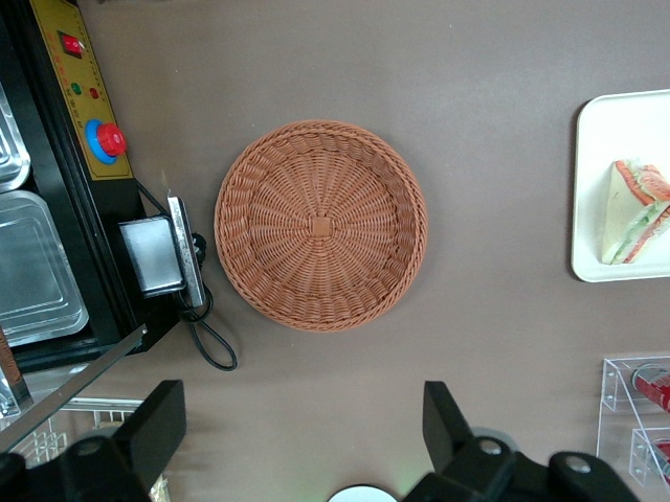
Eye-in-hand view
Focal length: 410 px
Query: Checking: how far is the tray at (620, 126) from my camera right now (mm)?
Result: 559 mm
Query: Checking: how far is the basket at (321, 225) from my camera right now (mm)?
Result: 591 mm
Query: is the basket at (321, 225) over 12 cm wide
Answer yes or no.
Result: yes
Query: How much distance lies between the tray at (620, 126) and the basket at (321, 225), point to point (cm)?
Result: 43.7 cm
